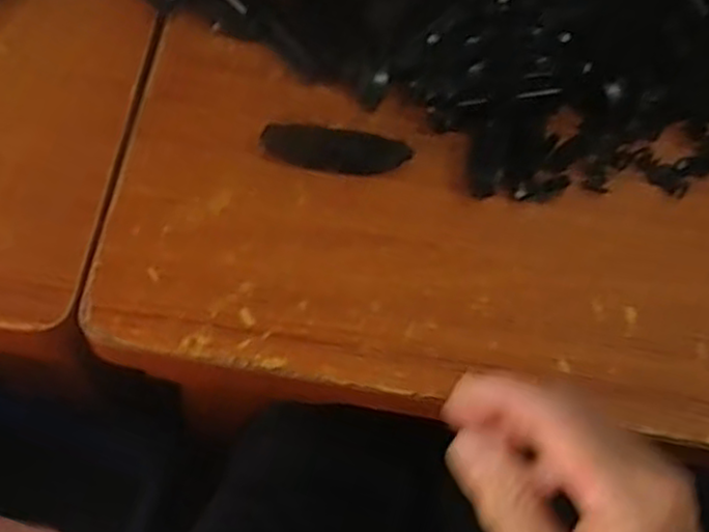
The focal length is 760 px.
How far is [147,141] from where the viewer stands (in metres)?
0.409

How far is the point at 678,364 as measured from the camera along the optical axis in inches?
15.61

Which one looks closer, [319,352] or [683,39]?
[319,352]

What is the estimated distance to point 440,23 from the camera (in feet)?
1.476

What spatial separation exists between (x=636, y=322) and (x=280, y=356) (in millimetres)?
183

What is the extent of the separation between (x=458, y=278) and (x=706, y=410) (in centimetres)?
13.3

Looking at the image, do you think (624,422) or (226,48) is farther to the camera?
(226,48)

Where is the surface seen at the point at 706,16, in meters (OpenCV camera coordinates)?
(0.203, -0.146, 0.461)

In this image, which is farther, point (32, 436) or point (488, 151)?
point (32, 436)

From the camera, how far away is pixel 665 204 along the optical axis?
43.8 centimetres

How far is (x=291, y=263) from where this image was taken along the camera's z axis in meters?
0.389

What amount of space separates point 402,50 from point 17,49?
0.749 feet

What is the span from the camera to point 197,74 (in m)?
0.437

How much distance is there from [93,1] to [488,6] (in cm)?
23.9

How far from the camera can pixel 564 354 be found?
1.277 feet

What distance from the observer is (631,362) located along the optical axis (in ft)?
1.285

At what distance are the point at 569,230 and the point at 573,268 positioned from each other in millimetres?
23

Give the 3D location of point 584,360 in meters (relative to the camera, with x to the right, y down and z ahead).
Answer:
(0.112, 0.046, 0.389)

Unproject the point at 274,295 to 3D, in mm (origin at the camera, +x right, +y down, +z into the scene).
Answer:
(-41, 14, 379)

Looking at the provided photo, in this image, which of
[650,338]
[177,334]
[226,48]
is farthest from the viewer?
[226,48]

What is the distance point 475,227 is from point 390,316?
0.072 m

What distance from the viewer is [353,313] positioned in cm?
38.1

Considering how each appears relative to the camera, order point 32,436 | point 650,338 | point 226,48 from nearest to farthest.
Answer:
point 650,338, point 226,48, point 32,436
